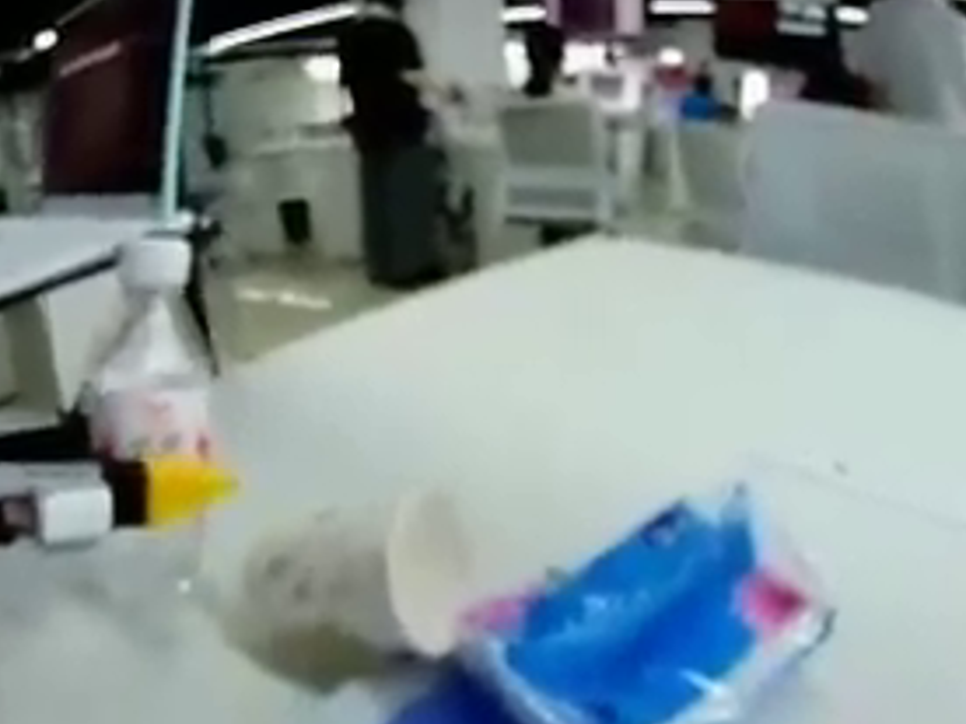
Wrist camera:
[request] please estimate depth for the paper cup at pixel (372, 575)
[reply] 27.4cm from the camera.
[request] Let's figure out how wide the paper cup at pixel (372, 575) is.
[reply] 5.2cm wide.
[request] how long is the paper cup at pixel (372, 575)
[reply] Somewhere around 9.3cm.
